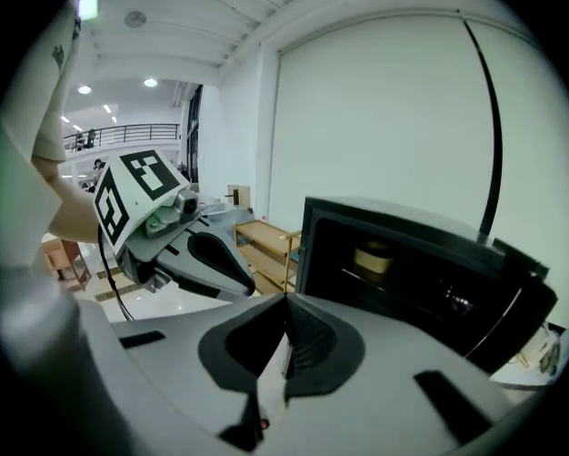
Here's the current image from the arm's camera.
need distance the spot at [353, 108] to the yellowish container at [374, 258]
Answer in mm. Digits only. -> 1024
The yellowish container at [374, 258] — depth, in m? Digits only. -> 0.322
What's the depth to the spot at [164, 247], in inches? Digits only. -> 4.2
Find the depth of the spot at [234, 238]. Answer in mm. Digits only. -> 1301
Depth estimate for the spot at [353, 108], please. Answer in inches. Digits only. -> 28.3
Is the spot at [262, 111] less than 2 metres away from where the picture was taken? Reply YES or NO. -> YES
